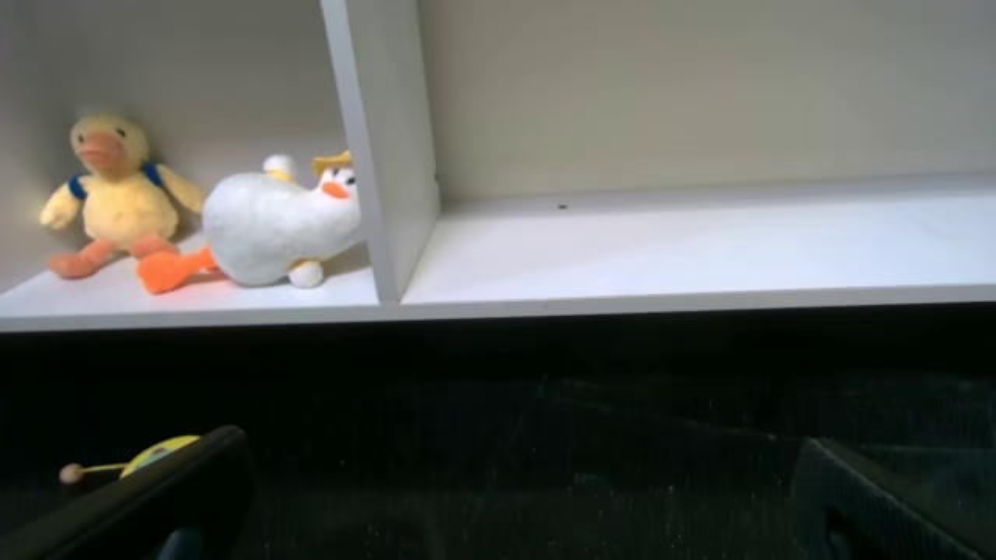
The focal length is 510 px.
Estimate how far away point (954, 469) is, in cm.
28.7
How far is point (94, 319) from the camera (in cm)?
33.9
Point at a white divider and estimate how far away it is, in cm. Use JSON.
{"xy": [382, 148], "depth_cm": 29.5}
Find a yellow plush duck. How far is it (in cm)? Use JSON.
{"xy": [108, 196], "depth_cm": 40.5}
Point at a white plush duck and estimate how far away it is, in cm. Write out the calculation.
Location: (280, 226)
Opposite edges: (245, 172), (252, 284)
Size in pixels = sqrt((252 - 245)^2 + (284 - 172)^2) = 112 px
Physical size ≈ 7.6 cm
Distance = focal length * physical size / size in pixels = 510 * 7.6 / 112 = 34.6 cm
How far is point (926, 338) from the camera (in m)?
0.381
